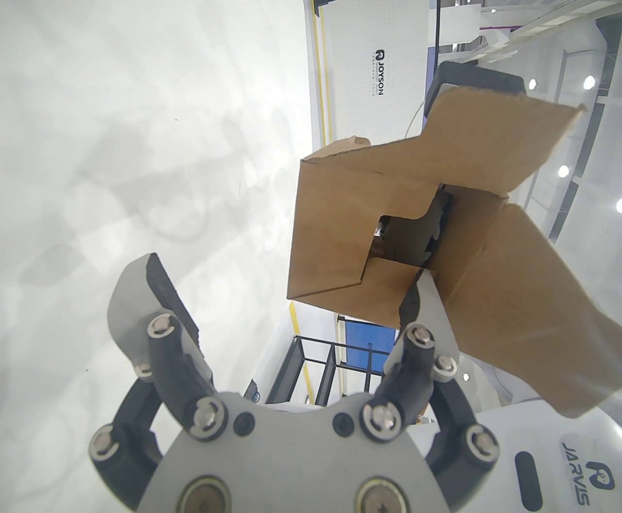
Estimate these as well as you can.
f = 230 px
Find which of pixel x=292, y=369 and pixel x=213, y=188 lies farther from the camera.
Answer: pixel x=292, y=369
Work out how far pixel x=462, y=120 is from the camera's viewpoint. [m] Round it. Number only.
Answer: 0.07
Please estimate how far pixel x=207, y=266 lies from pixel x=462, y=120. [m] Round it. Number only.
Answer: 0.25
